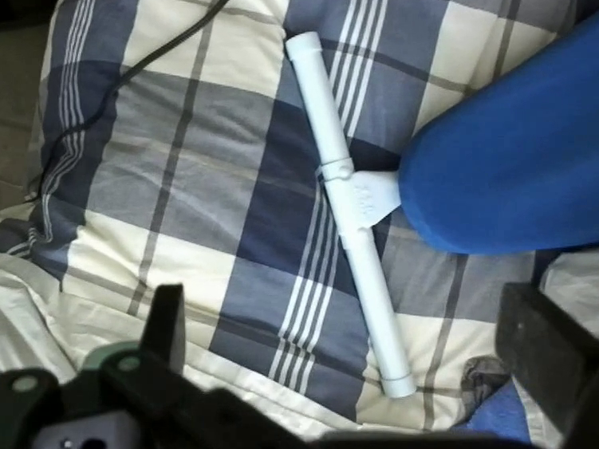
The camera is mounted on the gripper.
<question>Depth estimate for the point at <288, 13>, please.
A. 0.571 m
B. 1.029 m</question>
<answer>A. 0.571 m</answer>
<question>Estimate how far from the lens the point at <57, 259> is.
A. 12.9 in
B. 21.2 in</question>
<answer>B. 21.2 in</answer>
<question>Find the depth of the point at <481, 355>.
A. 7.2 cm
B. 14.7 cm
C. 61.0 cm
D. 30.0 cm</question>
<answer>C. 61.0 cm</answer>
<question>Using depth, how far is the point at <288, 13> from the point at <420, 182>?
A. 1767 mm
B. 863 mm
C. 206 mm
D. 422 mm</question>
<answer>C. 206 mm</answer>
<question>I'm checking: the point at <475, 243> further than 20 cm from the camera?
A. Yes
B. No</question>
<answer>A. Yes</answer>
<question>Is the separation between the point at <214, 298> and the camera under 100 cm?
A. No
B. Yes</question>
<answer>B. Yes</answer>
